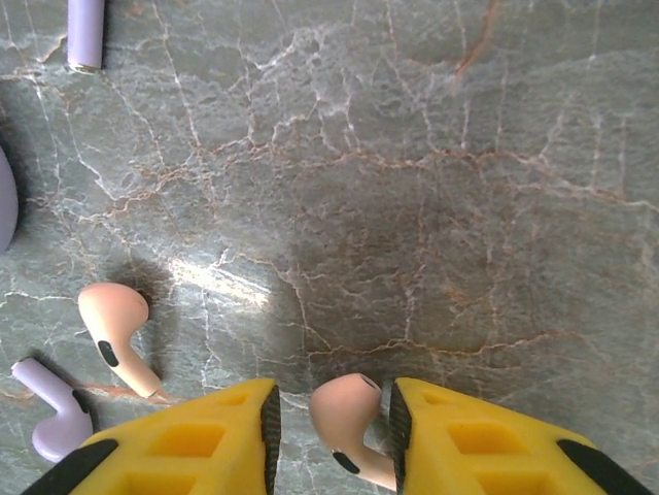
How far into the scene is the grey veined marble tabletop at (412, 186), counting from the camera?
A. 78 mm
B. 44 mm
A
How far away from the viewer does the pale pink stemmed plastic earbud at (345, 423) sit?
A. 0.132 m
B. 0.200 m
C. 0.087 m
C
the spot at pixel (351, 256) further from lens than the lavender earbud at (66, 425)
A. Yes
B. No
B
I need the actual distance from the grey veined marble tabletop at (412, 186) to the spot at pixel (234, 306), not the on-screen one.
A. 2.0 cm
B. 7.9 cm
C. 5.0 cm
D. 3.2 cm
C
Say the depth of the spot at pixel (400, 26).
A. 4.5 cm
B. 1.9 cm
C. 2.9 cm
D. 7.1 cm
D
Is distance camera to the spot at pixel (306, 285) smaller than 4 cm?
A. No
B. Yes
A
